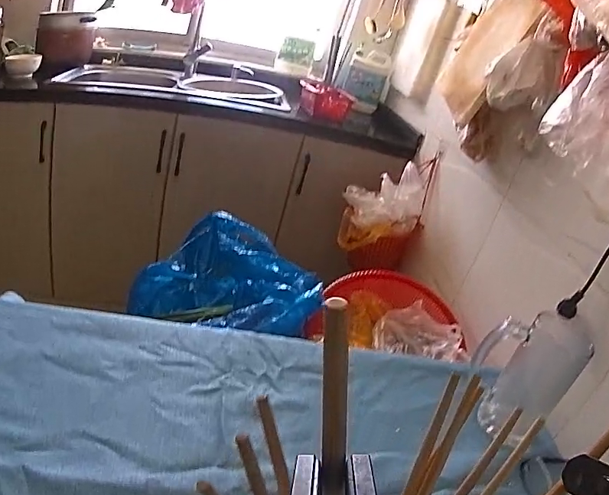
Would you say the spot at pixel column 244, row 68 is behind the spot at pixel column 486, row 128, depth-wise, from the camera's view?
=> yes
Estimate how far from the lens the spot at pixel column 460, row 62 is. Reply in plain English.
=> The camera is 104.2 cm from the spot at pixel column 460, row 62.
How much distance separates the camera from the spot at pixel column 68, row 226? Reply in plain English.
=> 135.1 cm or so.
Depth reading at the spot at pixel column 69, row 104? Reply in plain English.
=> 118.0 cm, roughly.
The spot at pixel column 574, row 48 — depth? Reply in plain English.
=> The depth is 62.2 cm.
